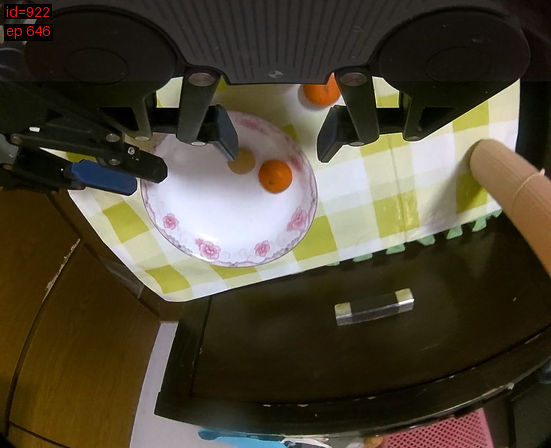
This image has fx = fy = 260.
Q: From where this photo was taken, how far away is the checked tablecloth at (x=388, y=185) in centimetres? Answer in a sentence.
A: The checked tablecloth at (x=388, y=185) sits about 26.4 cm away.
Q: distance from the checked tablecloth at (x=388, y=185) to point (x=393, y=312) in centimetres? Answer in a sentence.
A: That's roughly 14.1 cm.
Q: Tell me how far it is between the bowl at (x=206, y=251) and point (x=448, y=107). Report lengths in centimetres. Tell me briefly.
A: approx 28.4 cm
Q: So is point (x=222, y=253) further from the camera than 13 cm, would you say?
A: yes
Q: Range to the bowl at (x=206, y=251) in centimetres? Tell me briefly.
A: Roughly 29.8 cm from the viewpoint.
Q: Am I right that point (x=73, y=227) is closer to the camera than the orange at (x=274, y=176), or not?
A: no
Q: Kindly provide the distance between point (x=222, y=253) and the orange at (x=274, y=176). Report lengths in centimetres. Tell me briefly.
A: Looks like 12.3 cm.
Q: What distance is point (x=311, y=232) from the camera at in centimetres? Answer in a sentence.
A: It's roughly 30.8 cm from the lens.
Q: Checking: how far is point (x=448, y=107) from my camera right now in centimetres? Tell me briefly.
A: Roughly 6.3 cm from the viewpoint.
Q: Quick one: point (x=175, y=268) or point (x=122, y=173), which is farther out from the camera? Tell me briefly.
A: Point (x=175, y=268), I'd say.
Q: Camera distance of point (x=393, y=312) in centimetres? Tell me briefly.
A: Maybe 25.1 cm.
